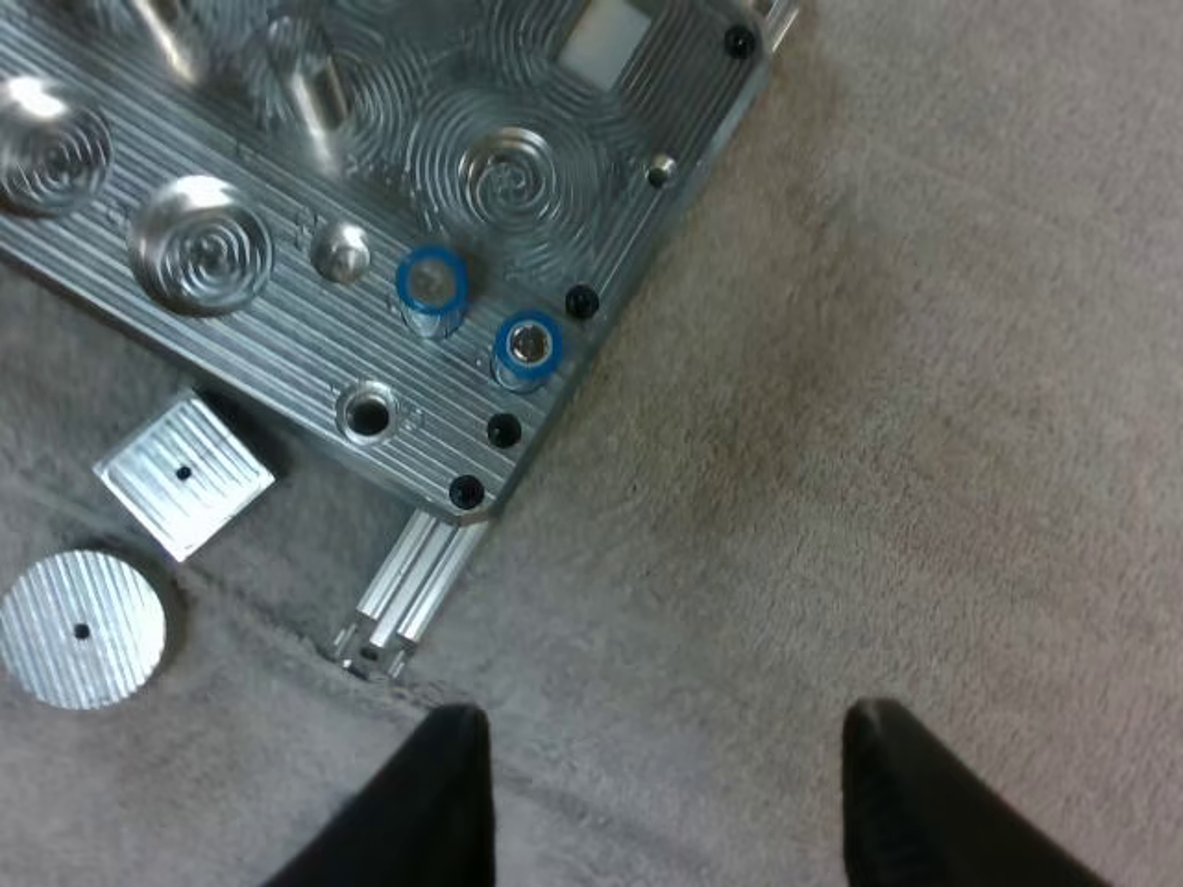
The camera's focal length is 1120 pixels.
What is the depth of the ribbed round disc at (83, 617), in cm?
35.0
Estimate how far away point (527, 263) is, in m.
0.343
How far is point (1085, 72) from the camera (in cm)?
43.2
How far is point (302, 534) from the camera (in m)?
0.391
